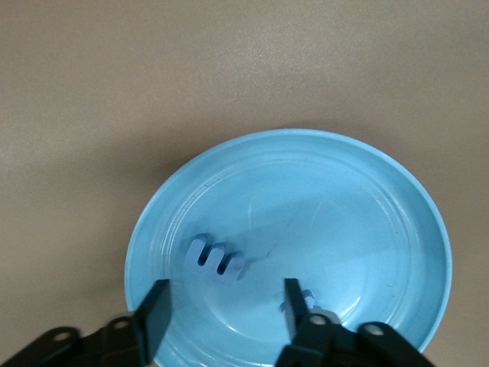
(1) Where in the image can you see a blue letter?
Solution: (216, 260)
